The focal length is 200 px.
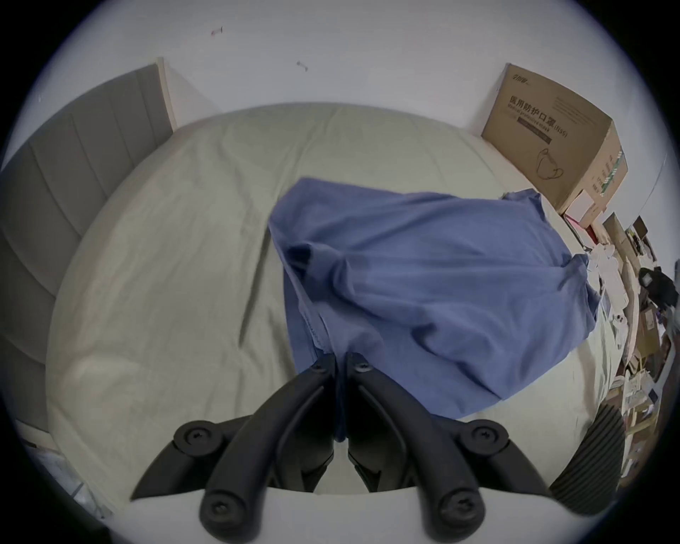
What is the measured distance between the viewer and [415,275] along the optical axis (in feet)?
0.650

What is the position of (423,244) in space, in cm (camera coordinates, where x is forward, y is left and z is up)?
(22.3, -9.8, 3.3)

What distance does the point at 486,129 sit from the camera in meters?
0.695

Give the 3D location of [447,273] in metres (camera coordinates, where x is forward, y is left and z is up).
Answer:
(0.204, -0.120, 0.000)

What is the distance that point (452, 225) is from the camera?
0.247 metres

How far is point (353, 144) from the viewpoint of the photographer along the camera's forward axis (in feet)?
1.214

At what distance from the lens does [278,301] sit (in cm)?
17.7

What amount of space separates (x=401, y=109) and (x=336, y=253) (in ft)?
2.917

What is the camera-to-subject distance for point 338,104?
2.011 feet

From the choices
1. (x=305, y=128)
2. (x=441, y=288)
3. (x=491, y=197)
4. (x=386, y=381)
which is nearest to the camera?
(x=386, y=381)

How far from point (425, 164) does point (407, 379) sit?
395 mm

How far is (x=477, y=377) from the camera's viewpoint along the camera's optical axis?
0.499 feet

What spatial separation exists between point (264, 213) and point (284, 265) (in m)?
0.098

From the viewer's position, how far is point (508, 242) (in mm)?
249

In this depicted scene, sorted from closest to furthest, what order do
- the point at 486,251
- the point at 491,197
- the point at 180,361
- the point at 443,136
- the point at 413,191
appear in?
the point at 180,361 < the point at 486,251 < the point at 413,191 < the point at 491,197 < the point at 443,136

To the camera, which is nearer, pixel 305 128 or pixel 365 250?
pixel 365 250

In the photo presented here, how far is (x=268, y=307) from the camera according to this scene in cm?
17.3

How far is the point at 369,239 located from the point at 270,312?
0.126 meters

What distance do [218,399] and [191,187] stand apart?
1.073 feet

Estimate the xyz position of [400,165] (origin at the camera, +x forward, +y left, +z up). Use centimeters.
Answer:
(33.6, -11.4, 20.3)

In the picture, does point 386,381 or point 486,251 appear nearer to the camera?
point 386,381

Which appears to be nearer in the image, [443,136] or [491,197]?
[491,197]

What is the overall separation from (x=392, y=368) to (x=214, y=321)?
16.4 cm
